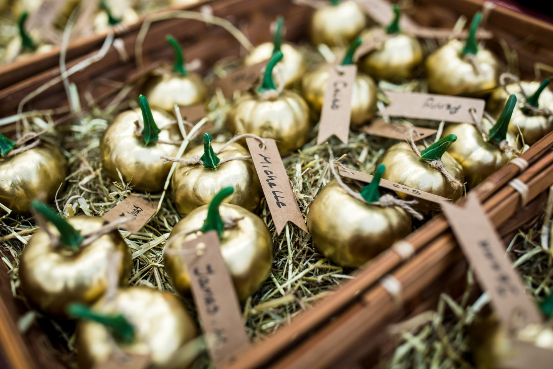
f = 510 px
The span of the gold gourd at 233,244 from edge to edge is 2.5 inches.
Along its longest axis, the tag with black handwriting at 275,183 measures 2.8 inches.
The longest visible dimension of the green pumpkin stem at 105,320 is 1.3 inches.
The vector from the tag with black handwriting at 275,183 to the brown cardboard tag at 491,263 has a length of 5.4 inches.
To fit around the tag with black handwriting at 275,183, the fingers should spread 0.7 inches.
